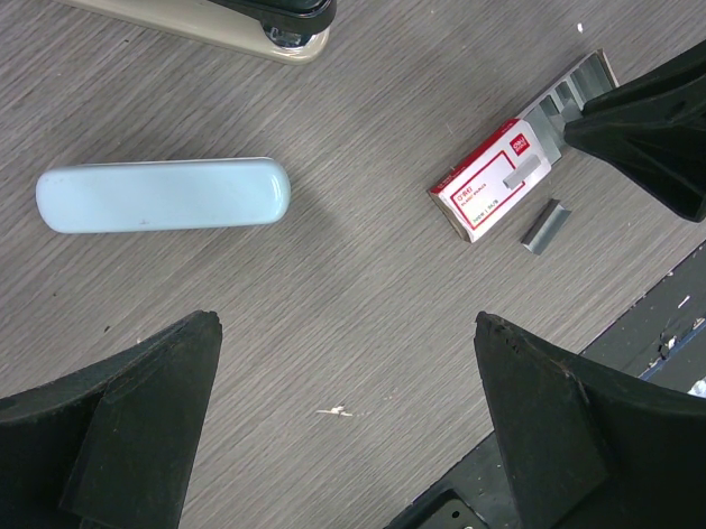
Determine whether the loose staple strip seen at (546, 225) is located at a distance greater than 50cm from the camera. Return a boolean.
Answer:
False
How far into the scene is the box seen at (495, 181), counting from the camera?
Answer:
25.8cm.
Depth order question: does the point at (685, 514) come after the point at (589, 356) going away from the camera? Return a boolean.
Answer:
False
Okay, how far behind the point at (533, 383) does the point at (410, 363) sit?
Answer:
18.6cm.
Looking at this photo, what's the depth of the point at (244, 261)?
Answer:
24.5cm.
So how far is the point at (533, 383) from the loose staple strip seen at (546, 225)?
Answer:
20.9cm.
